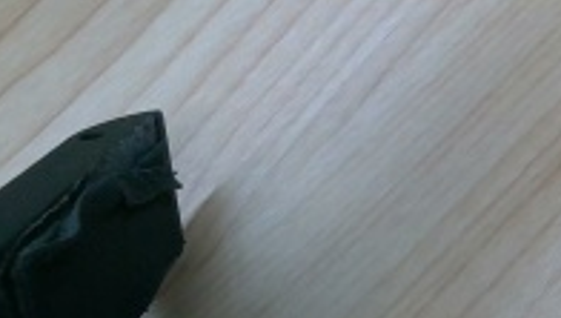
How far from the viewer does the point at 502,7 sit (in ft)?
0.358

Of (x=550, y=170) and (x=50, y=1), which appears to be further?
(x=50, y=1)

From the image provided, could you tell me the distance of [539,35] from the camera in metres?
0.106

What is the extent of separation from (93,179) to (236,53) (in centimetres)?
4.6

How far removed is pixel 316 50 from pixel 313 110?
1.2 centimetres

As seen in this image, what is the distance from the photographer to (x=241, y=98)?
112mm

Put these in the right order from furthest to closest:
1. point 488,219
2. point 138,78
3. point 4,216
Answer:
point 138,78
point 488,219
point 4,216

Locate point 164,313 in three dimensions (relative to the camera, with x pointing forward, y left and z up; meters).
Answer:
(0.099, 0.017, -0.023)

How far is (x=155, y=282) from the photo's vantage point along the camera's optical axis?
0.086 m

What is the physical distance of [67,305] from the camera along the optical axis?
0.228ft

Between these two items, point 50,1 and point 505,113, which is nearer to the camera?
point 505,113

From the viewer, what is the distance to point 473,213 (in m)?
0.095

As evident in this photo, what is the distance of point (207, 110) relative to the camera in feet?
0.366

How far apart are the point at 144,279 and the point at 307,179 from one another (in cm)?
3.2

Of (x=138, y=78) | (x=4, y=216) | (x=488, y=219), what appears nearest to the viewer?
(x=4, y=216)

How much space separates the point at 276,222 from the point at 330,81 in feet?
0.088

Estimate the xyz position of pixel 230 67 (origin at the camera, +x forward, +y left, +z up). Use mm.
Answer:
(114, 8, 16)

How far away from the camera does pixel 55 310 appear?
6.7 cm

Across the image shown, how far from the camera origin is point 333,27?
114mm

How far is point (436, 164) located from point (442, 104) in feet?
0.037

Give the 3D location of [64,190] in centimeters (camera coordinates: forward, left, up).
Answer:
(7.3, 2.3, -0.3)

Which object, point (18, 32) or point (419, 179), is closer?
point (419, 179)

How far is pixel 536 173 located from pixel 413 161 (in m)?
0.020
